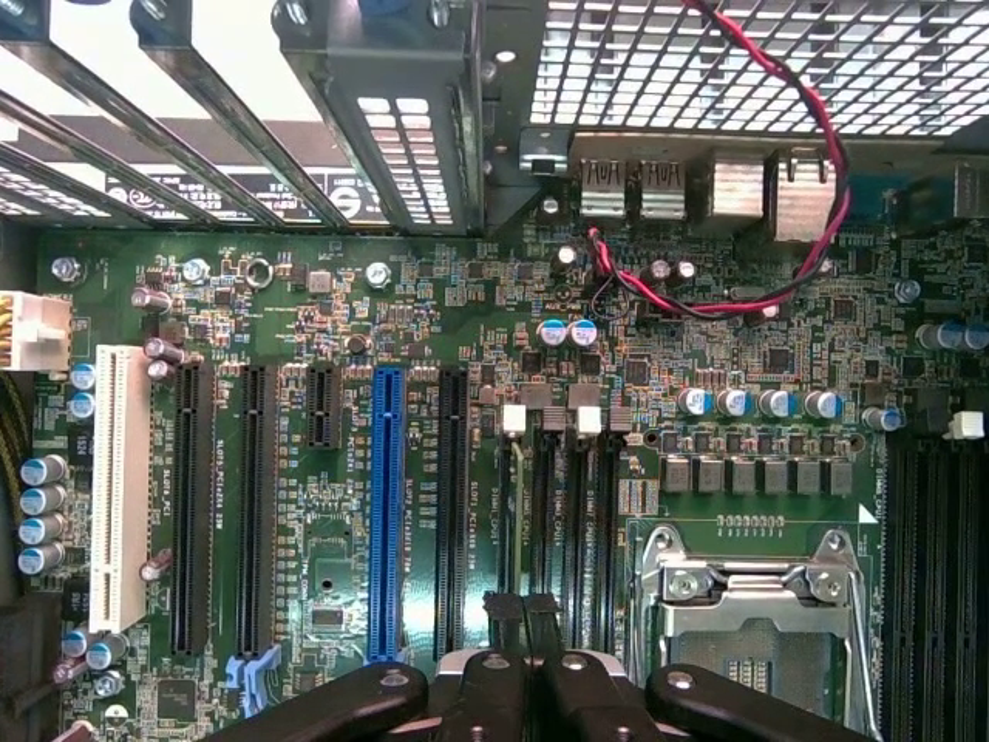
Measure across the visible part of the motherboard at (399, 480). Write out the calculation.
Actual span ~ 26.6 cm
Edge pixels: (62, 485), (886, 473)
Span in the image = sqrt((886 - 62)**2 + (485 - 473)**2) = 824 px
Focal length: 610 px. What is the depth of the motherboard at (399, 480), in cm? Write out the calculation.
Depth = focal length * actual span / span in the image = 610 * 26.6 / 824 = 19.7 cm
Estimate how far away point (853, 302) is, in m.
0.197
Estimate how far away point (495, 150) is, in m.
0.175
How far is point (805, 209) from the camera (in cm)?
16.8
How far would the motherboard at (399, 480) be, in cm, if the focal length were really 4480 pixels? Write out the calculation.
Depth = focal length * actual span / span in the image = 4480 * 26.6 / 824 = 144.6 cm
